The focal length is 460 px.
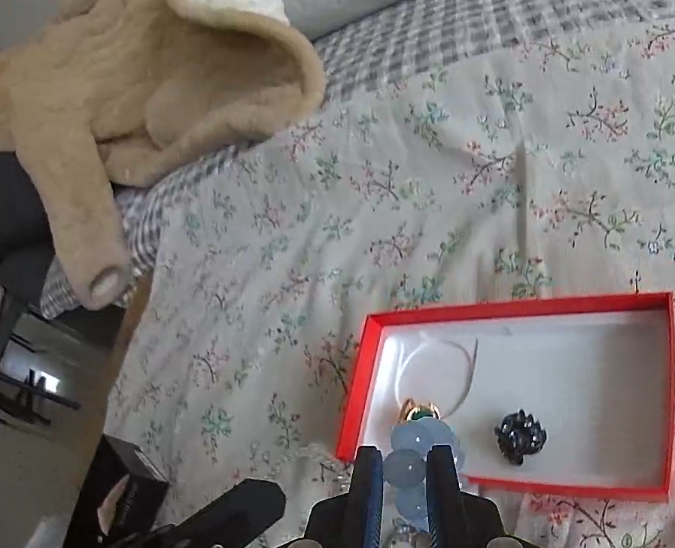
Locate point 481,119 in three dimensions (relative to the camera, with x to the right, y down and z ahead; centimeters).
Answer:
(12.5, -14.4, 39.1)

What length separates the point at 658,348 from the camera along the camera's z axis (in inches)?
6.75

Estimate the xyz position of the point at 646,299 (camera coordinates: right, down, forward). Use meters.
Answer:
(0.141, 0.008, 0.179)

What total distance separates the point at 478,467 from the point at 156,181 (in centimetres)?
82.5

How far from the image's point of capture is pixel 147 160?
90.3cm

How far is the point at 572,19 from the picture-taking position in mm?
359

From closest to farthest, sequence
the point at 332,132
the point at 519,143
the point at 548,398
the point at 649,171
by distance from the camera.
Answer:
the point at 548,398 → the point at 649,171 → the point at 519,143 → the point at 332,132

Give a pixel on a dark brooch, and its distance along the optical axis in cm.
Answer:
(520, 434), 19.3 cm

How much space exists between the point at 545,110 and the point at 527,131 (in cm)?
2.5

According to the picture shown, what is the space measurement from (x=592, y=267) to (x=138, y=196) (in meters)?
0.894

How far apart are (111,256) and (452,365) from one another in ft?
2.470

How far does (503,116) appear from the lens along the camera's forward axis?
14.95 inches

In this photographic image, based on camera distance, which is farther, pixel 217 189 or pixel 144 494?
pixel 217 189

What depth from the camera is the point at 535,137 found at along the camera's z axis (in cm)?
36.3

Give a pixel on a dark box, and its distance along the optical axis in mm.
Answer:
(116, 501), 397 mm

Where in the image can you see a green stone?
(421, 413)

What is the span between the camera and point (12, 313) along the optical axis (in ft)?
4.593

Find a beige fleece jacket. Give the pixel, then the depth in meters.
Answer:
(135, 62), 0.842 meters

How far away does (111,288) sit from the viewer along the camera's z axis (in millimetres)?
825

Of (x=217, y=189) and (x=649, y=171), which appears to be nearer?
(x=649, y=171)

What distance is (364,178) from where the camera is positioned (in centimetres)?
47.4
